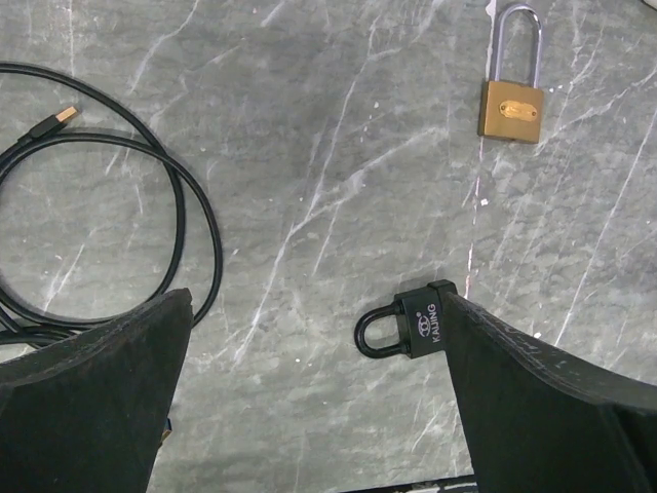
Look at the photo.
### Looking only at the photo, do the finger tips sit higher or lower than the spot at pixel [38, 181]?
lower

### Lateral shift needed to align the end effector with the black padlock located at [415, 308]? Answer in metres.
right by 0.069 metres

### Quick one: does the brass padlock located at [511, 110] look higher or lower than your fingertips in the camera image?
higher

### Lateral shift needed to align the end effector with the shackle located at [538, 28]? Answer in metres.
right by 0.183 metres

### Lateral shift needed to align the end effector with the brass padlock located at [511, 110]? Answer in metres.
right by 0.152 metres

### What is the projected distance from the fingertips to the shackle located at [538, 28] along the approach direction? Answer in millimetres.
315 millimetres

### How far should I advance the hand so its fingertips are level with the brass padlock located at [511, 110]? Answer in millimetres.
243 millimetres

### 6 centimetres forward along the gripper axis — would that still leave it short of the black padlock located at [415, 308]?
yes

